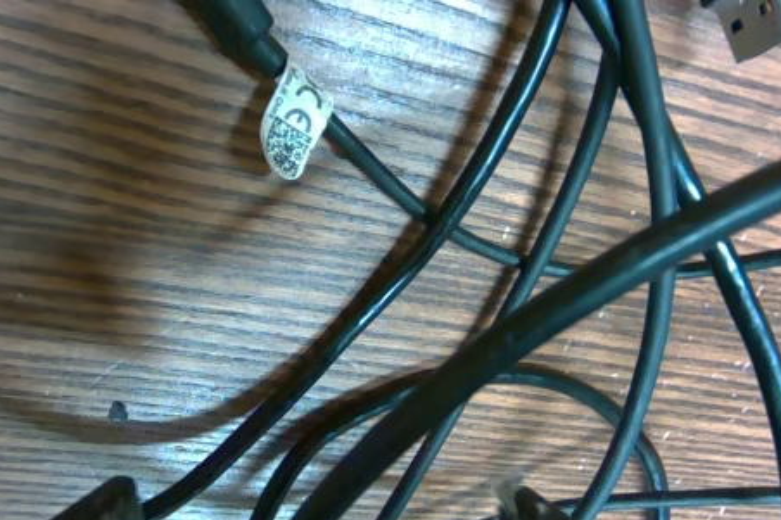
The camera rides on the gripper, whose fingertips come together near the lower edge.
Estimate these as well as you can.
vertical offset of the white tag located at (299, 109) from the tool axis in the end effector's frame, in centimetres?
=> The up/down move of the end effector in its own frame that lines it up with the white tag located at (299, 109) is 6.2 centimetres up.
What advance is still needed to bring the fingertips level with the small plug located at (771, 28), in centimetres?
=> About 4.3 centimetres.
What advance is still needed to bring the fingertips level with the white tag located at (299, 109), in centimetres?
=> About 2.7 centimetres.
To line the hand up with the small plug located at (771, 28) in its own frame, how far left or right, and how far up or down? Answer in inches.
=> Shift 3.2 inches to the right and 2.9 inches up.
